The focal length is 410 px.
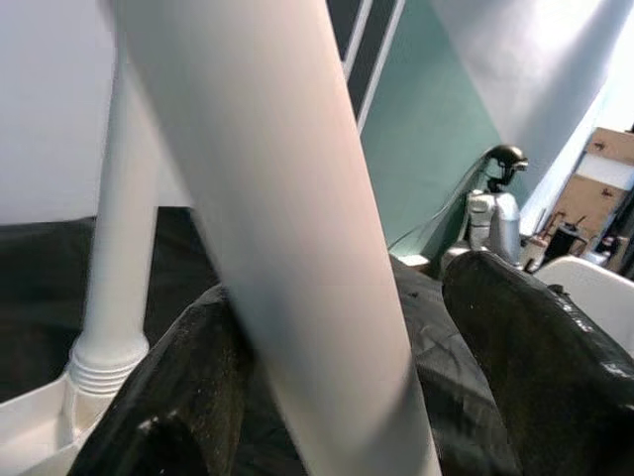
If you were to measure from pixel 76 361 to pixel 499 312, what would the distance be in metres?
0.307

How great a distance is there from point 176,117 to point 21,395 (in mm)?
315

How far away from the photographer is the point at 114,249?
0.853ft

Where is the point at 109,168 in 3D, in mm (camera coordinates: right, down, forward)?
(-133, -46, 250)

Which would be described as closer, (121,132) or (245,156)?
(245,156)

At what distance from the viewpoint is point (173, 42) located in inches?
2.43

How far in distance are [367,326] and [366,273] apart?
0.011m

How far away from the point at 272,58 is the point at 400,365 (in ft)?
0.211

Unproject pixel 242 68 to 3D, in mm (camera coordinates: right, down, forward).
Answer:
(-12, -27, 63)

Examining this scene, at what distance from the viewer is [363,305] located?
7.8 centimetres

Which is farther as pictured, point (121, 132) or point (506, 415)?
point (121, 132)

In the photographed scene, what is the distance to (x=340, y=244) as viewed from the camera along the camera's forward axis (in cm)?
7.3

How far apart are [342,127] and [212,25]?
2.6cm

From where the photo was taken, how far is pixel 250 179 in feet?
0.222

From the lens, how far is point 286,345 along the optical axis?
0.255 feet

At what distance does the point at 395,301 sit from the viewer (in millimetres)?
87

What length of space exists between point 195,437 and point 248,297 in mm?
25

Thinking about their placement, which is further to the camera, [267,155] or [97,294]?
[97,294]

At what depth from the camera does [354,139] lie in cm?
7.4

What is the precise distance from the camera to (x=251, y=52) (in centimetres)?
6.2

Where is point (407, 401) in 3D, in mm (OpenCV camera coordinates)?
(19, 35, 87)
